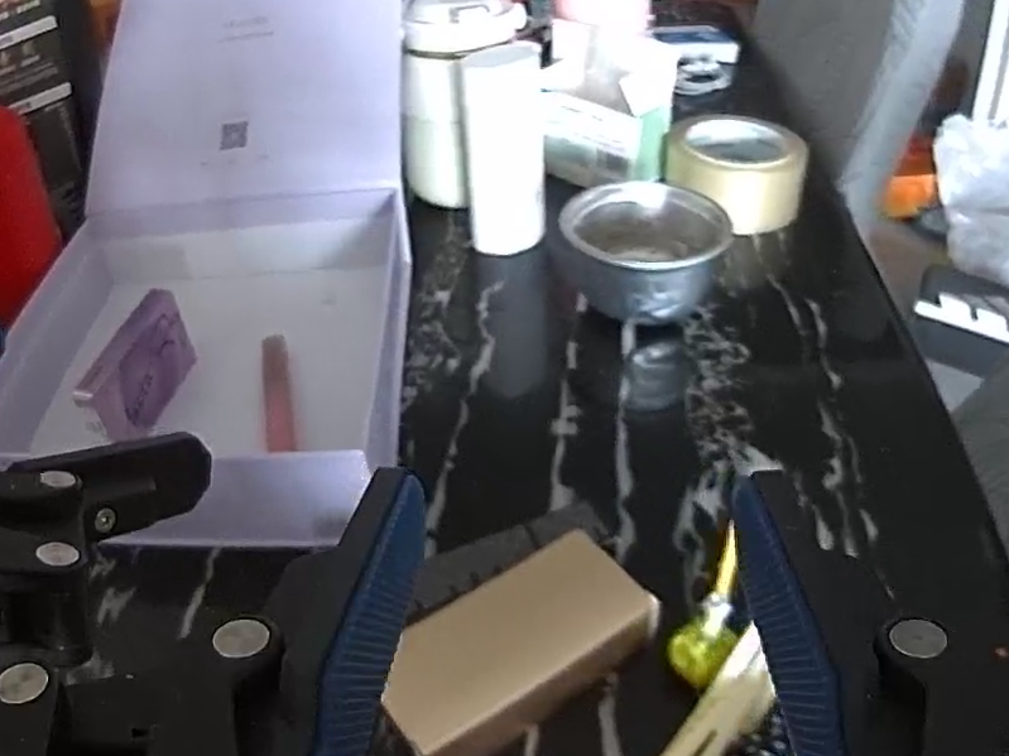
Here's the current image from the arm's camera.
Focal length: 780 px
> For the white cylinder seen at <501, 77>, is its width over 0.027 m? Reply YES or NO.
YES.
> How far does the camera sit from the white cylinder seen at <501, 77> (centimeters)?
It's about 45.0 cm away.
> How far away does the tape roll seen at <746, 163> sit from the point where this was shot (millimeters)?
518 mm, roughly.
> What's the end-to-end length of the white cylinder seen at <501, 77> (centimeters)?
13.8 cm.
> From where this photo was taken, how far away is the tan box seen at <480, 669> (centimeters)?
Around 23.6 cm.
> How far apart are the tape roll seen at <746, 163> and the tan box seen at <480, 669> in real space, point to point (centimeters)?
I'd say 38.2 cm.
